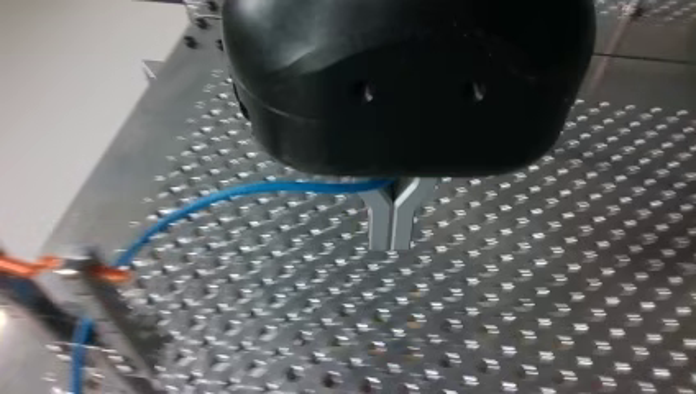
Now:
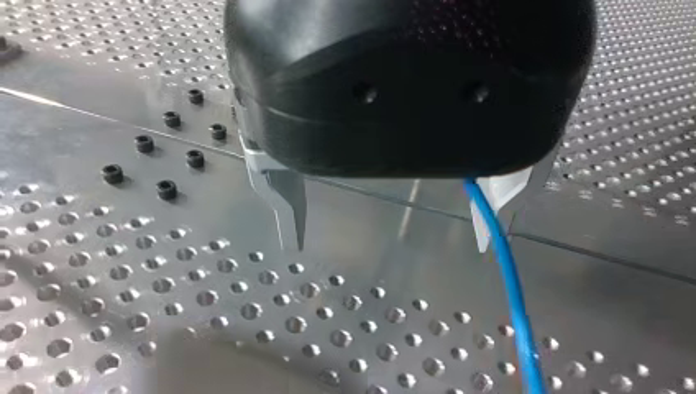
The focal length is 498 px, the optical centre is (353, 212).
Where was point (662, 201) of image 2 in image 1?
out of view
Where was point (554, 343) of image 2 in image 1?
out of view
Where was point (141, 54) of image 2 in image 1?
out of view
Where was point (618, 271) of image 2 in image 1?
out of view
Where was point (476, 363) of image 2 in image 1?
out of view
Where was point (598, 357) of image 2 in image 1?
out of view
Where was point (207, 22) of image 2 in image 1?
out of view
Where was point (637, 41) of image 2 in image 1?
out of view
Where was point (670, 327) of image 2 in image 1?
out of view
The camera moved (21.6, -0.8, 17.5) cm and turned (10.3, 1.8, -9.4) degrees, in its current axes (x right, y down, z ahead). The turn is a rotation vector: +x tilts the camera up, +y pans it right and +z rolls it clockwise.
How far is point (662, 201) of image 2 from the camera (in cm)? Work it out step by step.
Match in image 1: out of view, so can't triangulate
Depth by eye ≈ 32.5 cm
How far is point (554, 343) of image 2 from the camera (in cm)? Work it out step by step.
Match in image 1: out of view, so can't triangulate
Depth by eye ≈ 22.8 cm
